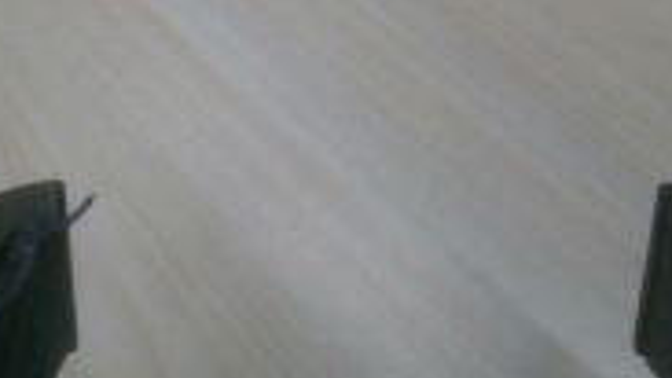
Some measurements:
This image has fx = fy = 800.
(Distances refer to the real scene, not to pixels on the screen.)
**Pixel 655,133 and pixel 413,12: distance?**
0.050 meters.

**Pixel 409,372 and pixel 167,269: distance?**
0.043 meters.

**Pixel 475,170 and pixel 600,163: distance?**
0.022 meters.

